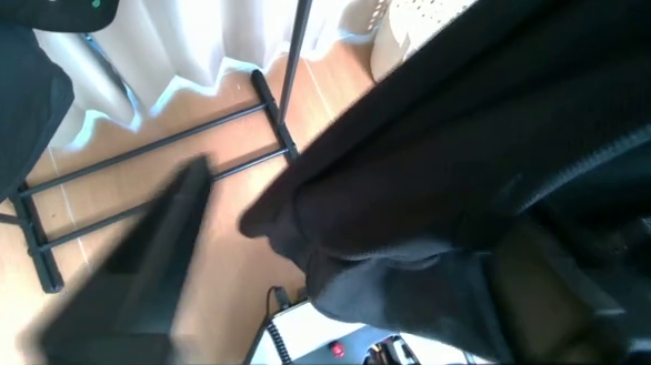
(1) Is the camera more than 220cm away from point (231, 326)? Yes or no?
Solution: no
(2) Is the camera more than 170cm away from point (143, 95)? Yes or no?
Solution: no
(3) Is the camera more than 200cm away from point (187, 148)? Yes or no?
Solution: no
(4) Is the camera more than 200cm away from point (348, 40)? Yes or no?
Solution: no
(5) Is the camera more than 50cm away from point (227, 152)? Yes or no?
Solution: yes
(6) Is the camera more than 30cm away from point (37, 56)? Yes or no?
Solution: yes
